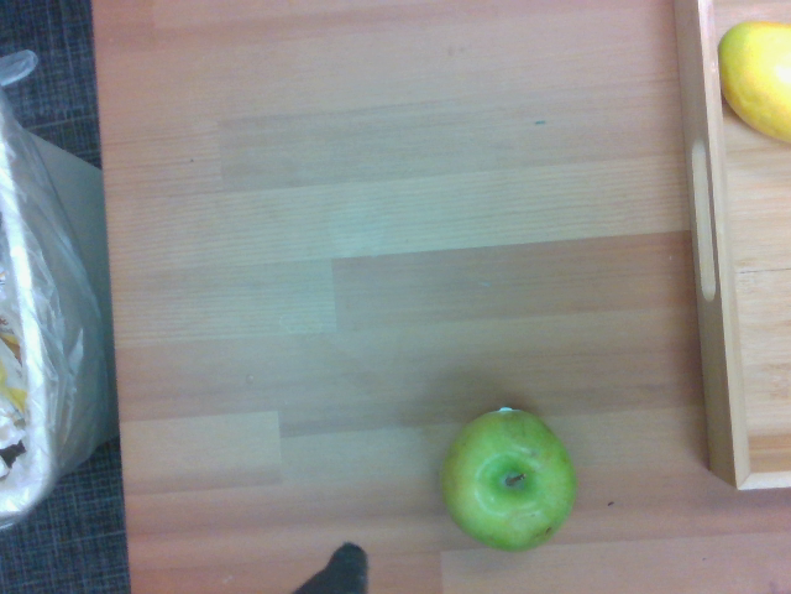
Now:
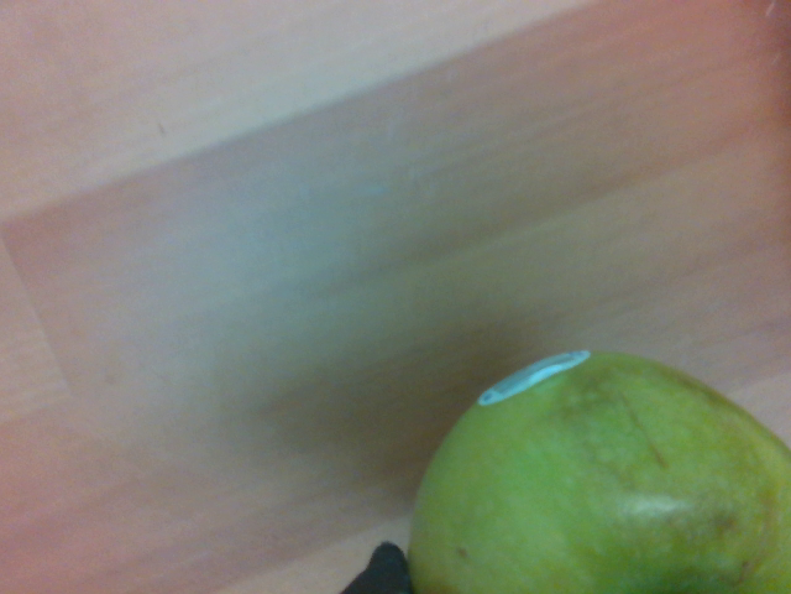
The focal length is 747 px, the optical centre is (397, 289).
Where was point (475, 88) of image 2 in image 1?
[539, 253]
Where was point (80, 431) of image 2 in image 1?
[336, 347]
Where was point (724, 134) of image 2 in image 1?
[642, 301]
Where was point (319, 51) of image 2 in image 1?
[479, 221]
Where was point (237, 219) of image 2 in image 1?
[426, 279]
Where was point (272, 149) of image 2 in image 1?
[449, 254]
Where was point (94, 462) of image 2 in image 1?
[338, 361]
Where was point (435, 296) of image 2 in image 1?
[499, 334]
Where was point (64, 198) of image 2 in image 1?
[361, 252]
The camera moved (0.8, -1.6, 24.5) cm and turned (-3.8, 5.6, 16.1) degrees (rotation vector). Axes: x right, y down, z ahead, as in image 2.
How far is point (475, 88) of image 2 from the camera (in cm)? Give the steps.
In image 1: (539, 253)
Lens distortion: small
Corrected for the turn = (539, 253) rotated by (3.8, -5.6, -16.1) degrees = (444, 177)
Parallax in y = 177 - 88 = 89 px
Pixels from centre = 177 - 289 = -112 px
Depth = (focal length * move down - pixels from centre * move ahead) / parallax = (747 * (-1.6) - (-112) * 24.5) / 89 = (-1195.2 - (-2744)) / 89 = 1548.8 / 89 = 17.4 cm
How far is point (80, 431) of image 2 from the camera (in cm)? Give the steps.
In image 1: (336, 347)
Lens distortion: small
Corrected for the turn = (336, 347) rotated by (3.8, -5.6, -16.1) degrees = (275, 323)
Parallax in x = 275 - 80 = 195 px
Pixels from centre = 275 - 397 = -122 px
Depth = (focal length * move right - pixels from centre * move ahead) / parallax = (747 * 0.8 - (-122) * 24.5) / 195 = (597.6 - (-2989)) / 195 = 3586.6 / 195 = 18.4 cm
